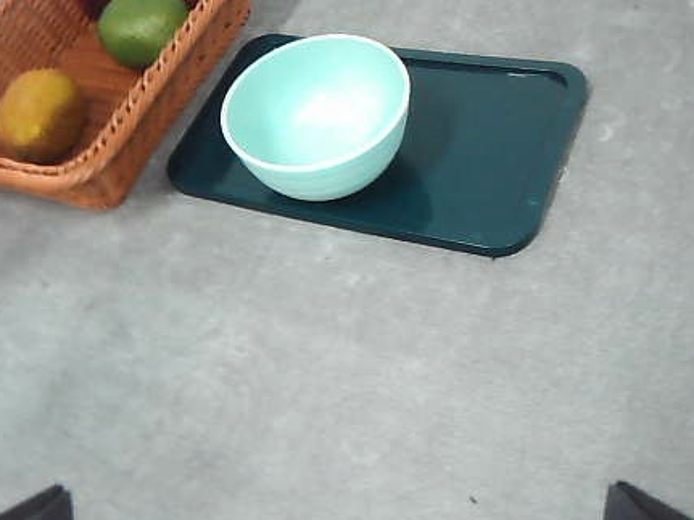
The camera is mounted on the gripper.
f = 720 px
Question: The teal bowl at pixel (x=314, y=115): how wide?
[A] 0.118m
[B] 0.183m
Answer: A

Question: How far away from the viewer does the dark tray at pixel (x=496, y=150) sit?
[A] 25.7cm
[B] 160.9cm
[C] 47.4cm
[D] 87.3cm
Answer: C

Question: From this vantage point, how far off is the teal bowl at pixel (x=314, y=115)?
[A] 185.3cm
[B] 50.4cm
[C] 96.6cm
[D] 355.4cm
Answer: B

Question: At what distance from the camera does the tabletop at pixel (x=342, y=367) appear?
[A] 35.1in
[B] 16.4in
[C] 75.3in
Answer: B

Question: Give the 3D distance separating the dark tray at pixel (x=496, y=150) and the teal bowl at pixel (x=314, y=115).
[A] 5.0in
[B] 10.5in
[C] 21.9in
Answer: A

